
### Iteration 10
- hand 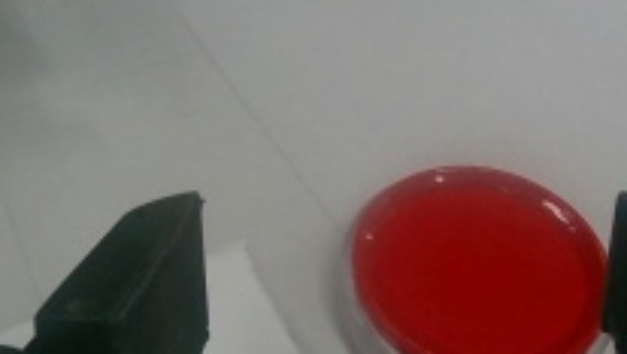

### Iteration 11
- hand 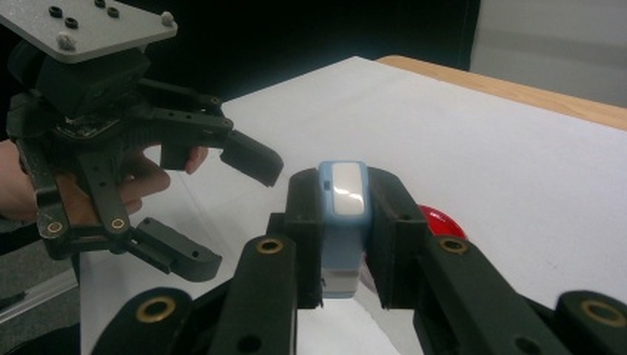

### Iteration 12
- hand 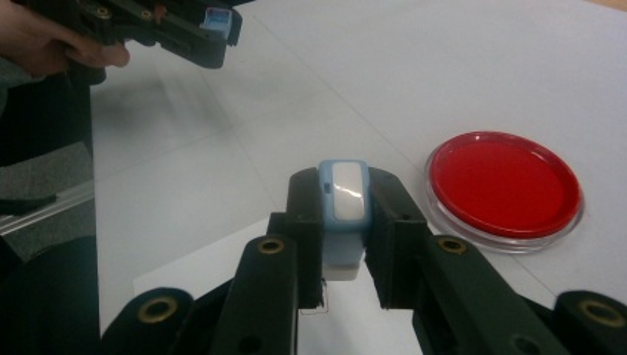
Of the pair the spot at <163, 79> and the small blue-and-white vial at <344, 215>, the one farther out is the spot at <163, 79>.
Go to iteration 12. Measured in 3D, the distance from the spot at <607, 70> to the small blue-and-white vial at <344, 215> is 29.8 centimeters.
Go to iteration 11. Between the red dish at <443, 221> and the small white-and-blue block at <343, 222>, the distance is 17.9 centimeters.
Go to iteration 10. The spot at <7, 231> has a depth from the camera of 21.8 centimeters.
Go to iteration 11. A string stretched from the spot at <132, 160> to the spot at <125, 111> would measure 5.0 centimeters.
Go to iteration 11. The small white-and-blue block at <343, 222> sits 8.7 centimeters from the camera.
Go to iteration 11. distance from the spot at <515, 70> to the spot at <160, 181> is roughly 173.3 centimeters
